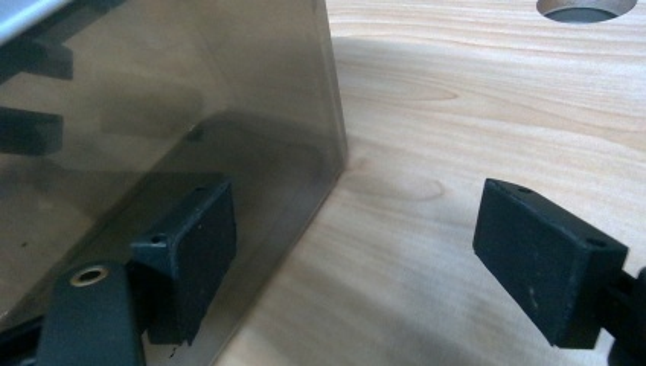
[request] So is the surface at [143, 295] further from the camera than 30 millimeters, would you say? (yes/no)
[reply] Yes
[request] So is the surface at [544, 41] further from the camera than 92 millimeters, would you say? (yes/no)
[reply] Yes
[request] So is the surface at [474, 182] further from the camera than 100 millimeters, would you say? (yes/no)
[reply] Yes
[request] So is the surface at [552, 49] further from the camera than 100 millimeters, would you say? (yes/no)
[reply] Yes
